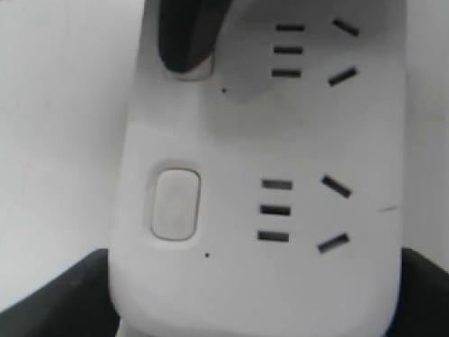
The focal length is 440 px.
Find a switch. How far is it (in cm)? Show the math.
Location: (176, 200)
Edge pixels: (172, 240), (179, 169)
Size in the image = sqrt((179 - 172)^2 + (240 - 169)^2) = 71 px
Actual size: about 1.8 cm
Distance = focal length * actual size / size in the image = 440 * 1.8 / 71 = 11.2 cm
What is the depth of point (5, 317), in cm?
8.5
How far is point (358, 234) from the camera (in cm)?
10.3
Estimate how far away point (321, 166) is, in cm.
10.7
